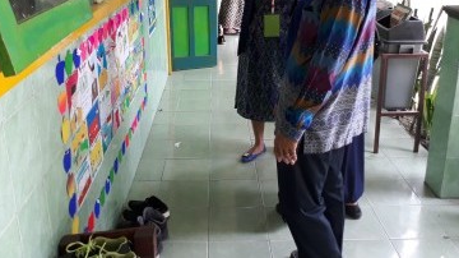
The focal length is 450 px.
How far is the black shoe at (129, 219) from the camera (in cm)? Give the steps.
Edge pixels: (117, 224), (139, 224)
Real size across the line of sight ~ 11.2 cm
Size in pixels = 139 - 117 = 22 px
Distance = focal length * real size / size in pixels = 450 * 11.2 / 22 = 229.1 cm
